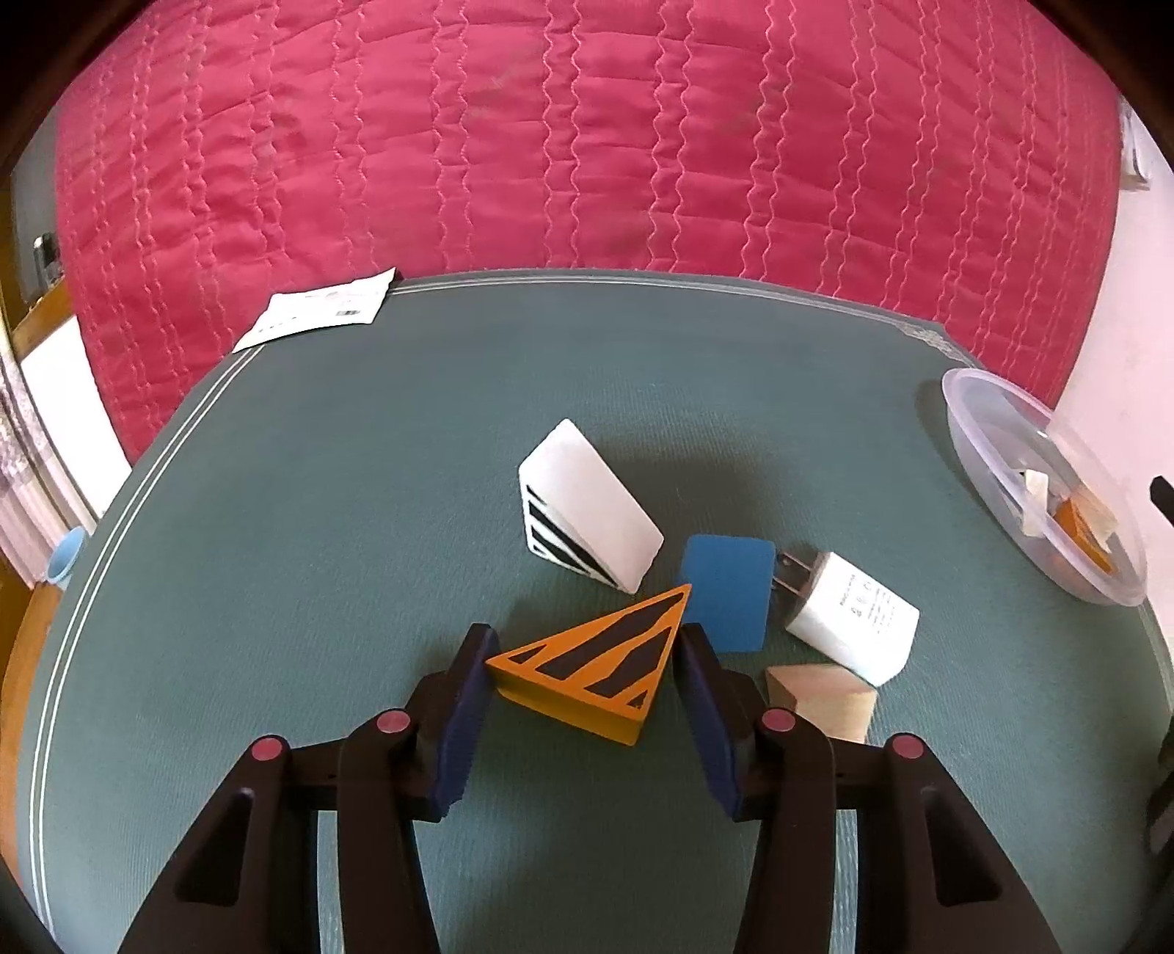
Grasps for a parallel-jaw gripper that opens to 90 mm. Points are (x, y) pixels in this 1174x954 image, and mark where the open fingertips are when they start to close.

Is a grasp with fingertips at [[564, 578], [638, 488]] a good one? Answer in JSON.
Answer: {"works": true}

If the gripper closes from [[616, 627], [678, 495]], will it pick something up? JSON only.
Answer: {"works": false, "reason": "slips"}

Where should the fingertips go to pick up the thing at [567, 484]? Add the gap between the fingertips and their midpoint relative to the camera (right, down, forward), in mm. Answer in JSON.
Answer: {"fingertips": [[462, 539], [693, 495]], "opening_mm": 88, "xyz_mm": [-2, 0, 163]}

